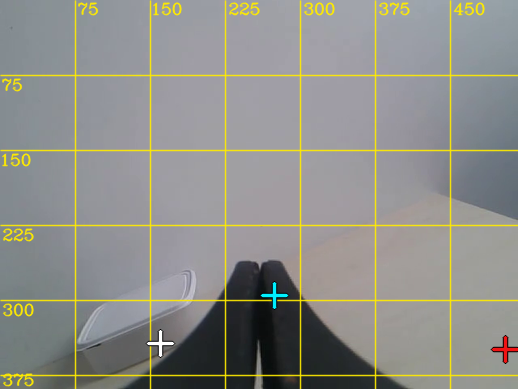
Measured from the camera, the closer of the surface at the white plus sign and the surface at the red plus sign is the surface at the red plus sign.
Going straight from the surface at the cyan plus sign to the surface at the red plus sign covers fifteen inches.
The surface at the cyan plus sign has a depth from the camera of four inches.
